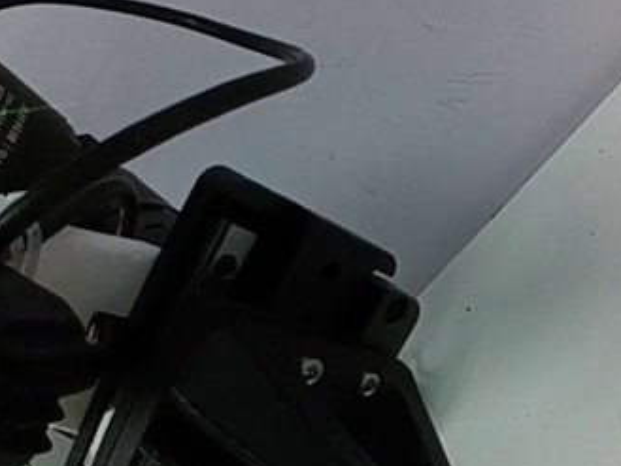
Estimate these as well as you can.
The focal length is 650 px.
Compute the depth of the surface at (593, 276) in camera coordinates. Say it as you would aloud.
forty-nine centimetres
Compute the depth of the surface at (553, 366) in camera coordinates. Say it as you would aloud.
forty-seven centimetres
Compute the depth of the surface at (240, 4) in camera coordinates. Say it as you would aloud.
fifty-seven centimetres
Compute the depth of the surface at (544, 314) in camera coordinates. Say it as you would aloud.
fifty-one centimetres
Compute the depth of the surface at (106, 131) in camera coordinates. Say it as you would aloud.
sixty centimetres
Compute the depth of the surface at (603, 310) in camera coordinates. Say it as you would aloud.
forty-six centimetres
